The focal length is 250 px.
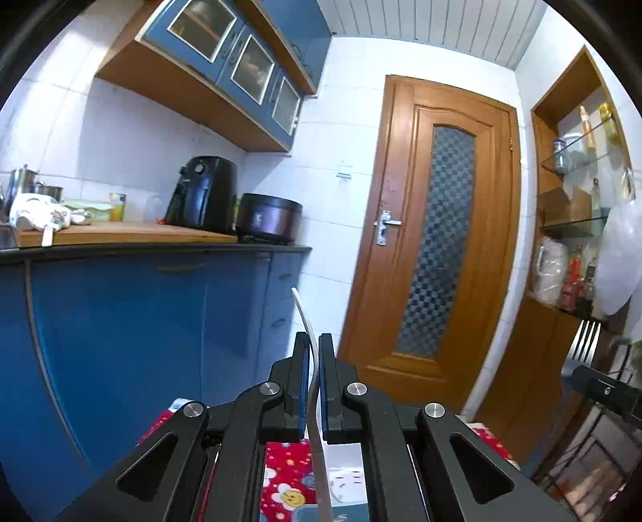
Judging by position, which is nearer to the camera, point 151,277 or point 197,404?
point 197,404

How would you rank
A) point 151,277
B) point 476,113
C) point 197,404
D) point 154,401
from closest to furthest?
point 197,404
point 151,277
point 154,401
point 476,113

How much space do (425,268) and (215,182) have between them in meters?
1.050

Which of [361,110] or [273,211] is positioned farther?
[361,110]

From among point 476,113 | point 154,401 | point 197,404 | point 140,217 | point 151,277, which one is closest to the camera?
point 197,404

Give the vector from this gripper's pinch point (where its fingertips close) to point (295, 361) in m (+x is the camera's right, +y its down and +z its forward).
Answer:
(-0.008, 0.001, -0.033)

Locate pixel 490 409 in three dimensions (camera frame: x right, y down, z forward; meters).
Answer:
(0.900, 0.694, 0.905)

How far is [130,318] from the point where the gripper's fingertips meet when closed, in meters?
0.464

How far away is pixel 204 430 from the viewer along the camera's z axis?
6.1 cm

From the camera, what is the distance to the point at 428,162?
1121mm

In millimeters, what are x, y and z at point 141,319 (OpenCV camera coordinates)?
(-371, 93, 425)

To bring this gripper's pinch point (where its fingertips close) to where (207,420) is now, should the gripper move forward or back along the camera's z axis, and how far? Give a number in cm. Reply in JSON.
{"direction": "back", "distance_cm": 6.6}

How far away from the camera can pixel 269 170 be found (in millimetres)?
1386

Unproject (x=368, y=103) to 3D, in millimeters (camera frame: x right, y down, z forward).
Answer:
(309, -1011, 1183)

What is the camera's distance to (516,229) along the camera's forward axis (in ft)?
3.337

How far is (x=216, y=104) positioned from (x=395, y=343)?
143.6 centimetres

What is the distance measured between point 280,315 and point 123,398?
885 mm

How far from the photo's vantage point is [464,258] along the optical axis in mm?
1132

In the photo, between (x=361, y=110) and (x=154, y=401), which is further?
(x=361, y=110)

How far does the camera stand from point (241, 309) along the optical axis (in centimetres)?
84.4

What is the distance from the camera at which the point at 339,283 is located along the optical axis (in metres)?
1.342

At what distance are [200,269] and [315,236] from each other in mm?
840

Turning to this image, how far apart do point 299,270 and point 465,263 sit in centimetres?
90.2

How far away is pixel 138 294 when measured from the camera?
1.344ft

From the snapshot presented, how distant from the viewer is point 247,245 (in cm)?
74.6

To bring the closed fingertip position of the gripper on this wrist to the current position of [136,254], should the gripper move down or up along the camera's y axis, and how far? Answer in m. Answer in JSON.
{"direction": "up", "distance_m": 0.075}

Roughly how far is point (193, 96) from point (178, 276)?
2.374 ft
